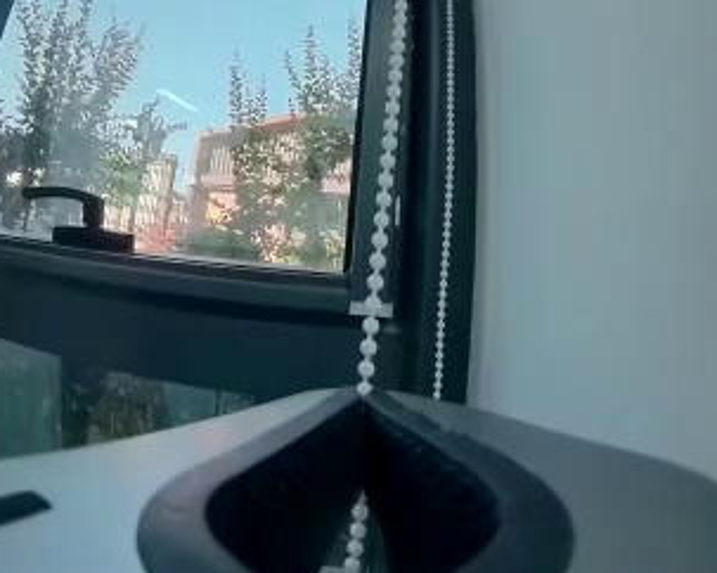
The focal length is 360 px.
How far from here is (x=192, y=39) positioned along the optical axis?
0.338 metres

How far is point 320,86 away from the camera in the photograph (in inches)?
13.71

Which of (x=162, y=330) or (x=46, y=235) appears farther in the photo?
(x=46, y=235)

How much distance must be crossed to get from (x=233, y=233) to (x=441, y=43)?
27.8 cm

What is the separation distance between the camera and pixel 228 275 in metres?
0.275

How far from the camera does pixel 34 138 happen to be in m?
0.358

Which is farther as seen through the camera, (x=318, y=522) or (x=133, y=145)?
(x=133, y=145)

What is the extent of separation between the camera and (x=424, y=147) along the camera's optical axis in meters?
0.241

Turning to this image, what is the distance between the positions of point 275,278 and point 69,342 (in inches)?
7.95

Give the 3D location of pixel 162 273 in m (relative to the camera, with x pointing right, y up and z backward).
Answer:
(-0.155, 0.006, -0.265)

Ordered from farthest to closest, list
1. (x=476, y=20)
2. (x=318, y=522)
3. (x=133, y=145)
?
(x=133, y=145) → (x=476, y=20) → (x=318, y=522)

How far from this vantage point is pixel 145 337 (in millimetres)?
277

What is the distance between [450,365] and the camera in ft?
0.754

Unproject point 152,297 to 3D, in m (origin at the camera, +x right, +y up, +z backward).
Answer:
(-0.167, -0.013, -0.272)

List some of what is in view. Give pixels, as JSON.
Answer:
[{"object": "window", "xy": [199, 131]}, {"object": "bead chain", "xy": [384, 192]}]

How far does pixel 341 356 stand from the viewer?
0.932ft

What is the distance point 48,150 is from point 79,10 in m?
0.204

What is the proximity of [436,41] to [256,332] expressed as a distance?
264mm
